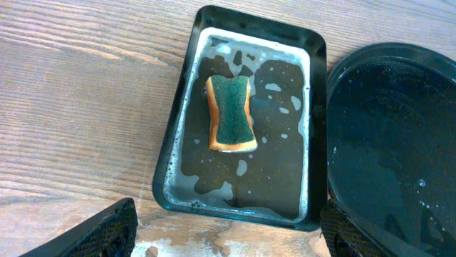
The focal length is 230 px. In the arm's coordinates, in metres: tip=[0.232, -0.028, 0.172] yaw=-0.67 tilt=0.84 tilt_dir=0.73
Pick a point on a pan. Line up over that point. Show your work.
Pan: pixel (278, 171)
Going straight down, the gripper lands at: (201, 214)
Error right in the picture ~ 0.093 m
Error up in the picture ~ 0.051 m
Picture right, in the arm's axes = (cos(yaw), sin(yaw)) = (cos(-0.67), sin(-0.67)) = (0.784, -0.621)
Picture up, in the arm's axes = (-sin(yaw), cos(yaw)) = (0.621, 0.784)
Move = error right * picture right + error up * picture up = 0.093 * (0.784, -0.621) + 0.051 * (0.621, 0.784) = (0.105, -0.018) m
Goal = tip + move = (0.232, -0.028) + (0.105, -0.018) = (0.337, -0.046) m
Distance to move = sqrt(0.105**2 + (-0.018)**2) = 0.107 m
Lined up before the move (within 0.02 m)? 0.107 >= 0.02, so no
